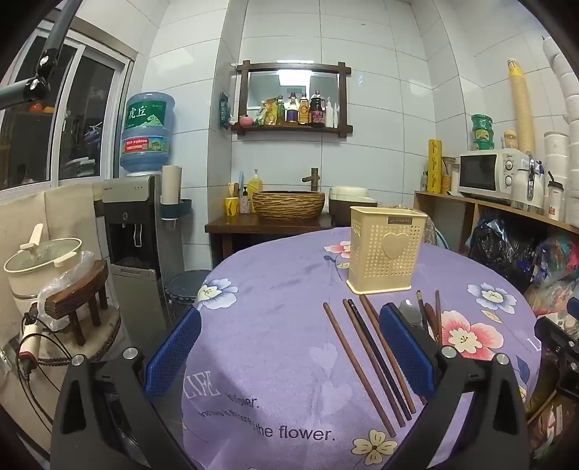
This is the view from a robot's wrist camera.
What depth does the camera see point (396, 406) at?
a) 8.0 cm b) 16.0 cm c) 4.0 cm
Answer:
b)
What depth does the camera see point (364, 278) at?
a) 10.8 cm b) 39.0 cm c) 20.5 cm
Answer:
b)
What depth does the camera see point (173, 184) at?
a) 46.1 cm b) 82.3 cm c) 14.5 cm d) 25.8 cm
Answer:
b)
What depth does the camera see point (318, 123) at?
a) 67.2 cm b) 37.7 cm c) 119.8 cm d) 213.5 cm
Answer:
c)
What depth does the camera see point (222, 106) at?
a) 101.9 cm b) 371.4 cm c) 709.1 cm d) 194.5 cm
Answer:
a)
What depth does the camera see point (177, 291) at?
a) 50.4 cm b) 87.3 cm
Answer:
b)
